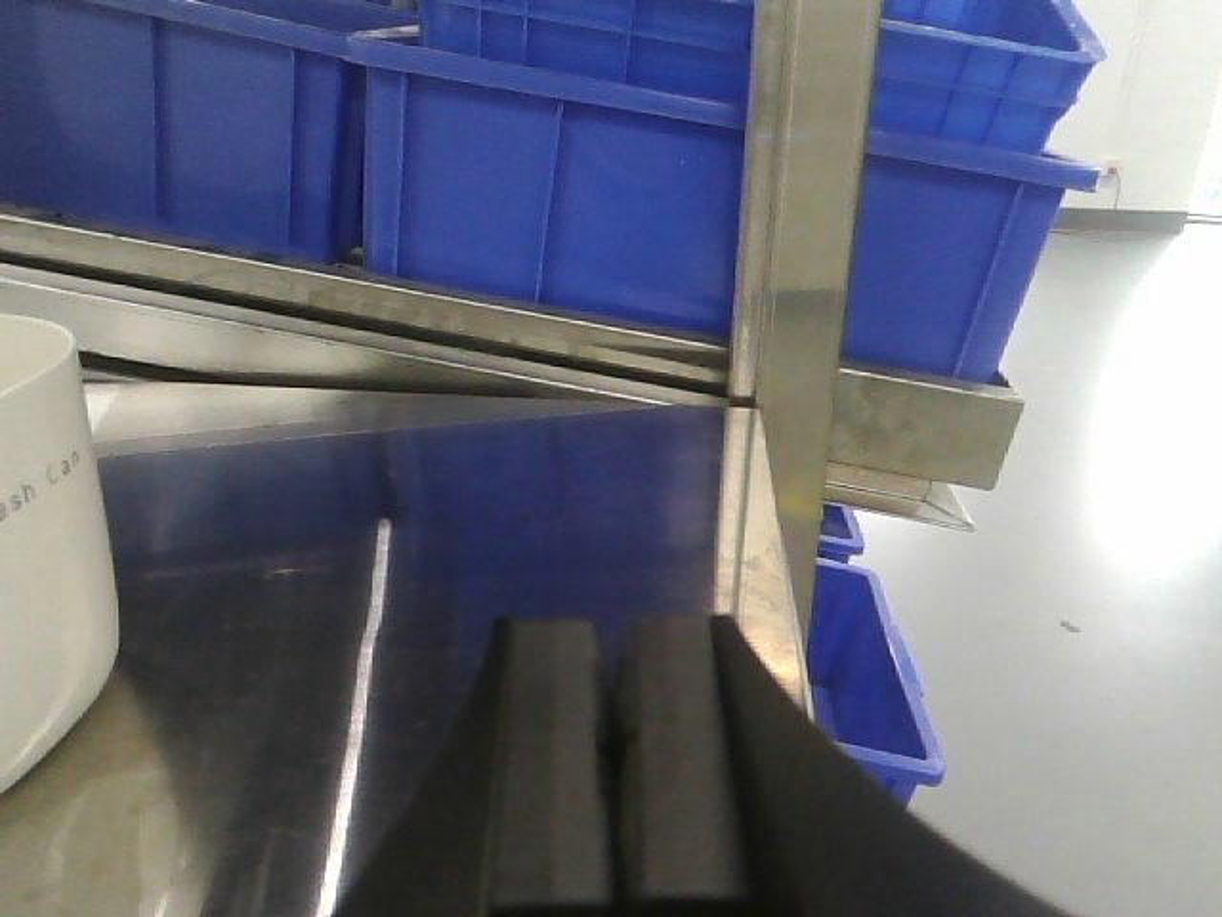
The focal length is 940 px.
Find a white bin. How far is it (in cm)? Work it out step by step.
Pixel: (42, 575)
Edges: (60, 325), (60, 740)
Size in pixels = 740 − 325 = 415 px
True size ≈ 12.5 cm
Depth = focal length × true size ÷ size in pixels = 940 × 12.5 ÷ 415 = 28.3 cm
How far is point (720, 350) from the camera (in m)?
0.591
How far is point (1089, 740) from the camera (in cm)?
154.4
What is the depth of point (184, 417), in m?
0.550
